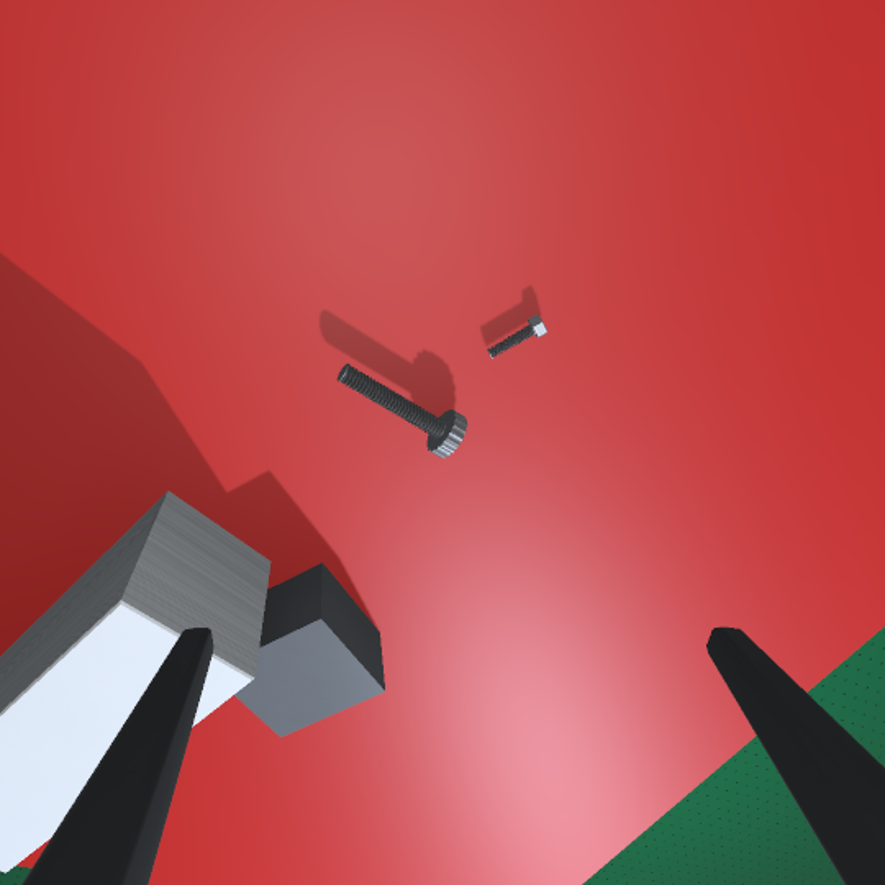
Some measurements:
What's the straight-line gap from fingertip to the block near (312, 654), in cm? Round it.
15 cm

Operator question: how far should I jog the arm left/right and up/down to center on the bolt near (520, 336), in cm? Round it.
Right: 4 cm / up: 2 cm

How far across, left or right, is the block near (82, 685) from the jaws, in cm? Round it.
Left: 12 cm

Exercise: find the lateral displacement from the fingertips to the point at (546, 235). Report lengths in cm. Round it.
Right: 4 cm

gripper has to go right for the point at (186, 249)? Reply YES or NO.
NO

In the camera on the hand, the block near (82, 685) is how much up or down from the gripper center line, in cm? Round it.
Down: 8 cm

